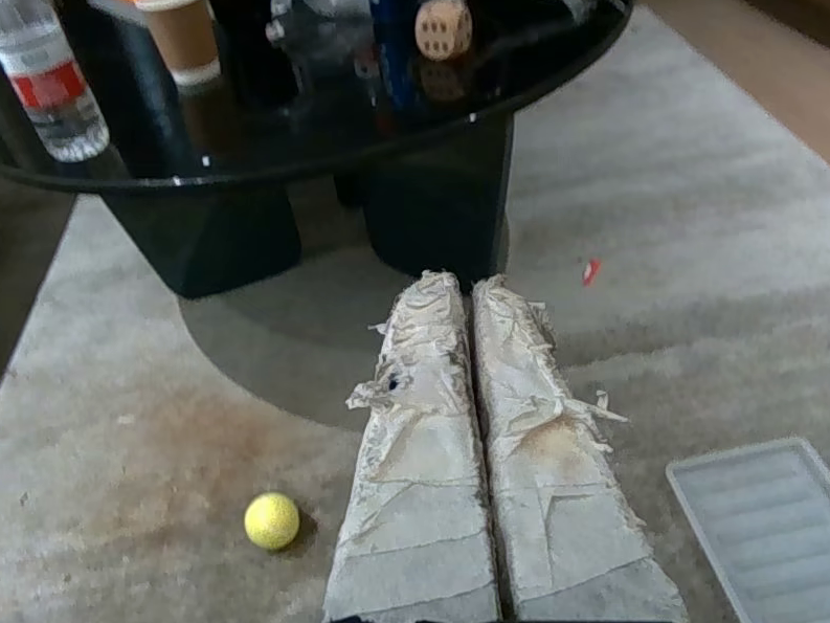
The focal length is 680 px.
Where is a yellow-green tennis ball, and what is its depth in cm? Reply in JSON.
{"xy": [271, 512], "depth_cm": 81.2}
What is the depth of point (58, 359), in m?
1.152
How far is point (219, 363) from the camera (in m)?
1.090
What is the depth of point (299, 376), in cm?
104.7
